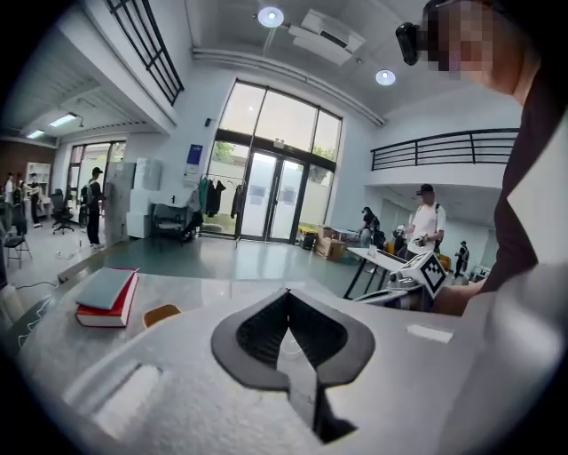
[INFO] farther from lens, the point at (345,232) or the point at (222,185): The point at (345,232)
[INFO] the point at (335,237) depth value: 370cm
[INFO] the point at (212,203) z-depth: 264cm
[INFO] nearer to lens (the point at (170,243) / the point at (303,195)): The point at (170,243)
[INFO] viewer distance to the point at (296,205): 387cm
